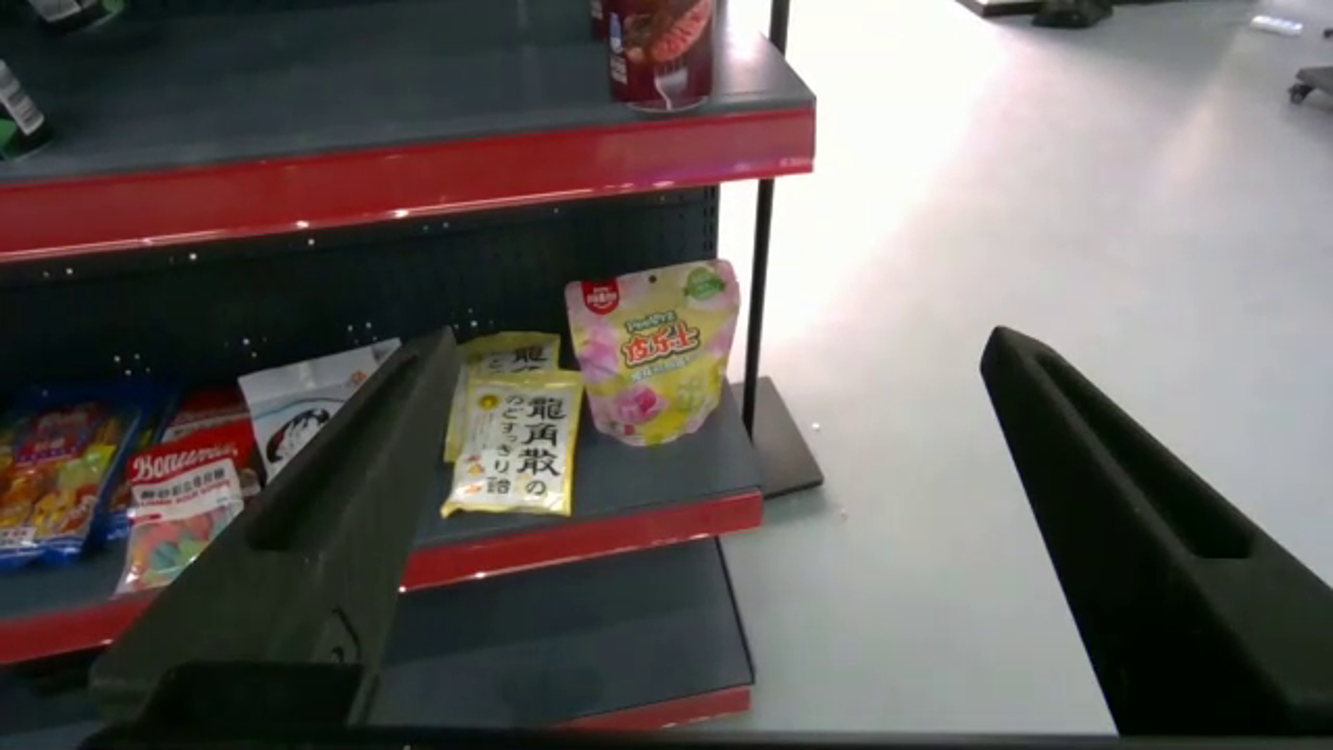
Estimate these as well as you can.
<question>In photo terms, if a rope tied to the red snack bag at pixel [192, 476] is pulled leftwards, does the red snack bag at pixel [192, 476] move away from the centre or toward the centre?</question>
<answer>away from the centre</answer>
<question>If you push the red snack bag at pixel [192, 476] toward the centre of the photo, on which side of it are you, left or right?</question>
<answer>left</answer>
